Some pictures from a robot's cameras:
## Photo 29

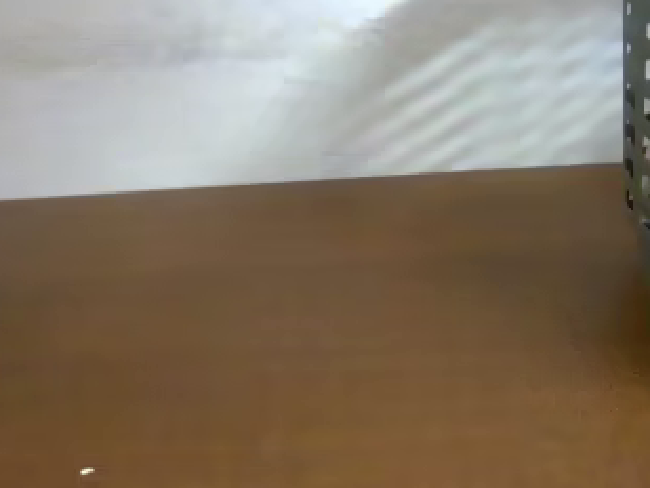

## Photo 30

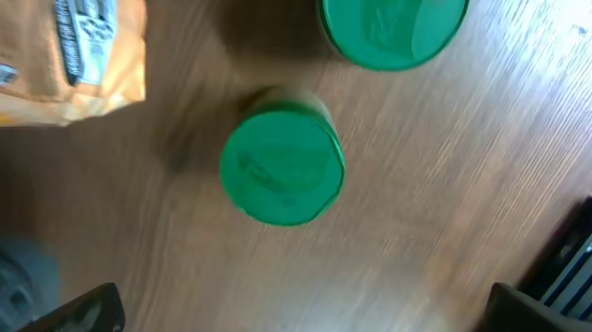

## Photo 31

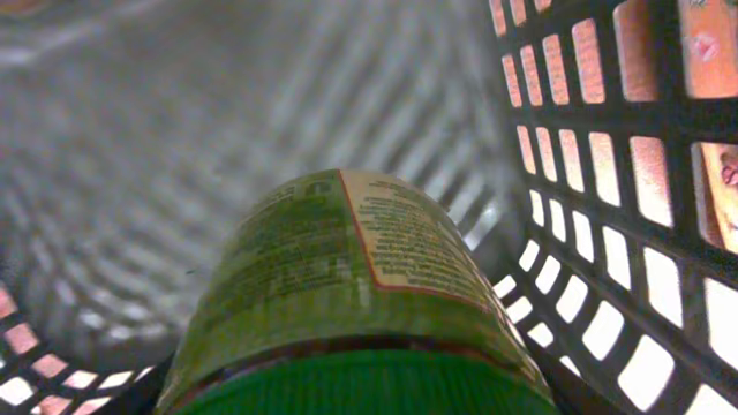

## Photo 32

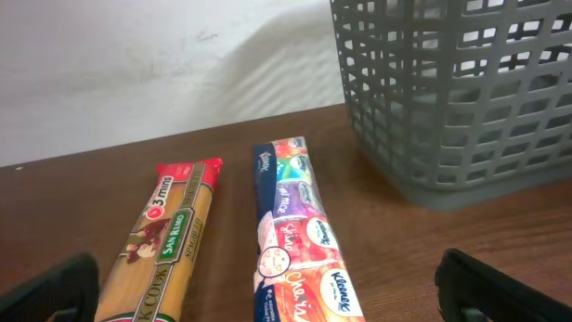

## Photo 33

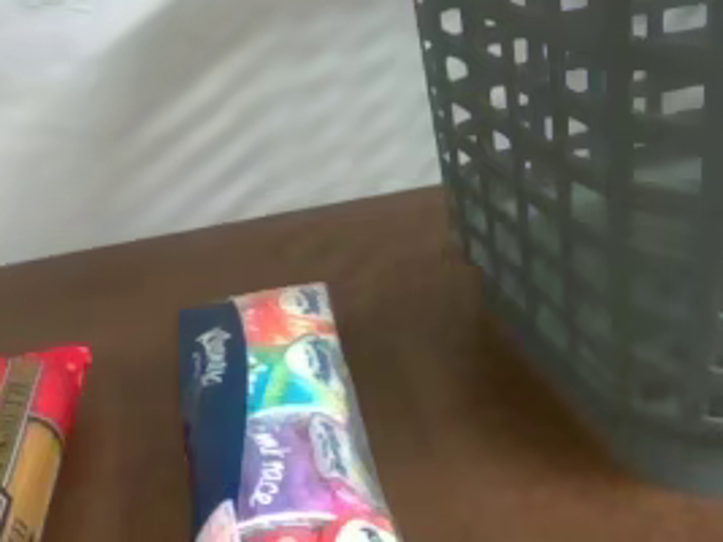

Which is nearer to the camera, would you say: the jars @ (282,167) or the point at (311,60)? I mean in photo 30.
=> jars @ (282,167)
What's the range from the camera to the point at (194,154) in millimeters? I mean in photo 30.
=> 269
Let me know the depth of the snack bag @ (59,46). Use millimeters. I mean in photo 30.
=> 170
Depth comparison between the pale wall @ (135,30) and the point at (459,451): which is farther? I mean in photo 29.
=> pale wall @ (135,30)
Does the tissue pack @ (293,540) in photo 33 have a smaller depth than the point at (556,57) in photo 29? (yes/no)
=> Yes
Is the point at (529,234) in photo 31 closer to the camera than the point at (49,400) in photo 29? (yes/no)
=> Yes
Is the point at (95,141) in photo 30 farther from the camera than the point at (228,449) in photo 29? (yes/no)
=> No
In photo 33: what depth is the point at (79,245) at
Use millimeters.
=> 605
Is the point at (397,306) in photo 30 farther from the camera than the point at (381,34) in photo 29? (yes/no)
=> No
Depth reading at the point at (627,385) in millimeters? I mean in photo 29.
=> 352
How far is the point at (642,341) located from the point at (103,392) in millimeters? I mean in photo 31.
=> 317
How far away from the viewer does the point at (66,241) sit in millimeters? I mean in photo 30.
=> 299
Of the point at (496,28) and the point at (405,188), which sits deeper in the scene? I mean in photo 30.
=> point at (405,188)
